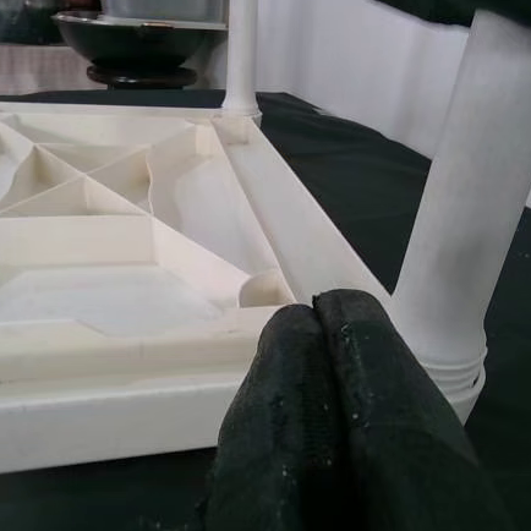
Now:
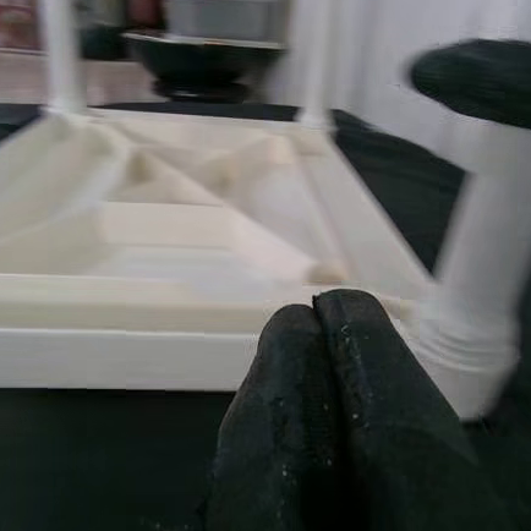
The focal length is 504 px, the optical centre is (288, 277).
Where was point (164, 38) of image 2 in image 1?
[99, 20]
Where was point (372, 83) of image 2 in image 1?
[320, 63]
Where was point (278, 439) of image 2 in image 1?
on the gripper
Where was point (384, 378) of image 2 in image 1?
on the gripper
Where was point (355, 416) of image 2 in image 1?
on the gripper
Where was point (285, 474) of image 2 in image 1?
on the gripper
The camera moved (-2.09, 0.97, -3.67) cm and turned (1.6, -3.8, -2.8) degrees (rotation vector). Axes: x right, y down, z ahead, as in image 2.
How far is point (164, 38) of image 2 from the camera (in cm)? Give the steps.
Match in image 1: (99, 20)
Lens distortion: too large to triangulate
Depth by eye ≈ 95.4 cm
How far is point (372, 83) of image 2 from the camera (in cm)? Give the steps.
Match in image 1: (320, 63)
Lens distortion: small
With the camera's turn undone = (320, 63) rotated by (-1.6, 3.8, 2.8) degrees = (363, 81)
Disparity in x = 363 - 372 = -9 px, too small to triangulate
Depth by eye ≈ 80.9 cm
